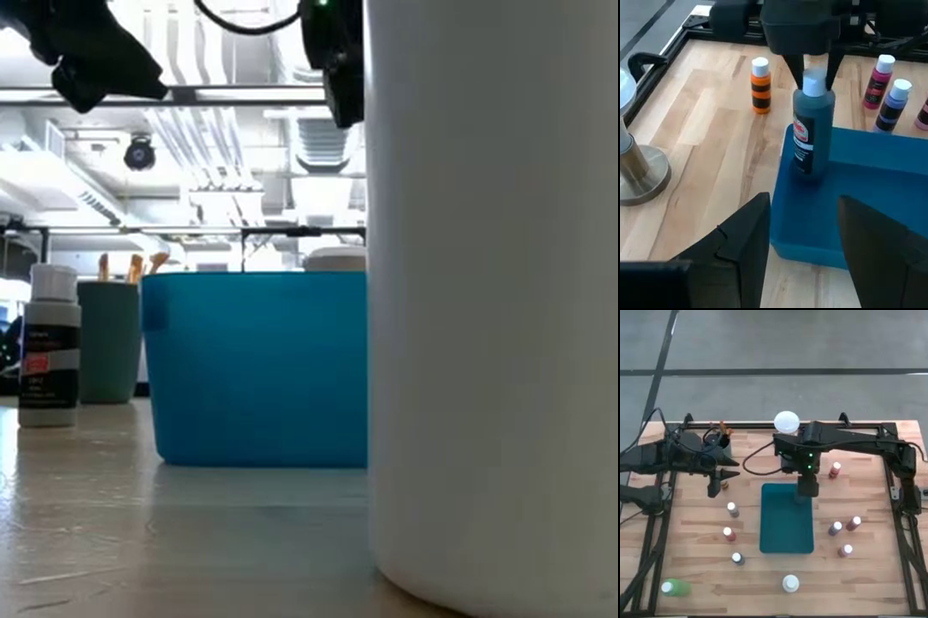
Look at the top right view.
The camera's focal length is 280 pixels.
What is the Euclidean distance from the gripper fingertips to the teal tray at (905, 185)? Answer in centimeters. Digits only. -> 36.4
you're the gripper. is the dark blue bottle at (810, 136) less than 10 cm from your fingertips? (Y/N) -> N
